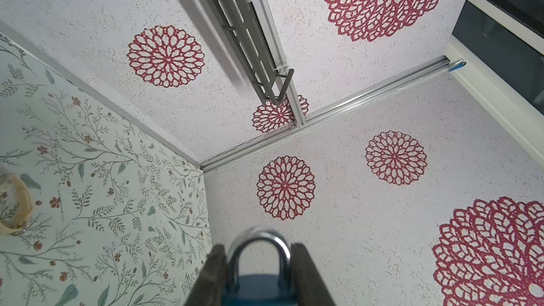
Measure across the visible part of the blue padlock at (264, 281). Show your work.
Physical size ~ 1.9 cm
Edges: (226, 281), (291, 281)
Apparent size = 291 - 226 = 65 px
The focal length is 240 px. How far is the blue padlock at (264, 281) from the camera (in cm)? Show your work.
Distance from the camera = focal length * physical size / apparent size = 240 * 1.9 / 65 = 7.0 cm
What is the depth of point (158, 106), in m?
0.68
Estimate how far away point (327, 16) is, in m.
0.58
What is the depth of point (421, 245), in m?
0.63
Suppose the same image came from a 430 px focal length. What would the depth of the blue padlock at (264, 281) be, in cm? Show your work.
Distance from the camera = focal length * physical size / apparent size = 430 * 1.9 / 65 = 12.6 cm
